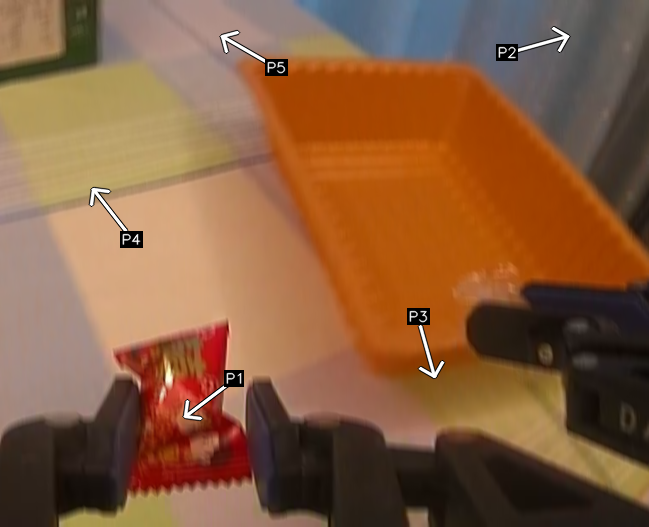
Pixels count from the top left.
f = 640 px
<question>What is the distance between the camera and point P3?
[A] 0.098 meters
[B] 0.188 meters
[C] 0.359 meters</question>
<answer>[C] 0.359 meters</answer>
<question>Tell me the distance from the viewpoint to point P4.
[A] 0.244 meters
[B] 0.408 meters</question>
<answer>[B] 0.408 meters</answer>
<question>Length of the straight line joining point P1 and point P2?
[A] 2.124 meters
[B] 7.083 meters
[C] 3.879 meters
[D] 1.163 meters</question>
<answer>[D] 1.163 meters</answer>
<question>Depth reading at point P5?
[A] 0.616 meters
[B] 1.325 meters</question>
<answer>[A] 0.616 meters</answer>
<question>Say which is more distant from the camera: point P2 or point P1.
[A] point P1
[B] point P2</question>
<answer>[B] point P2</answer>
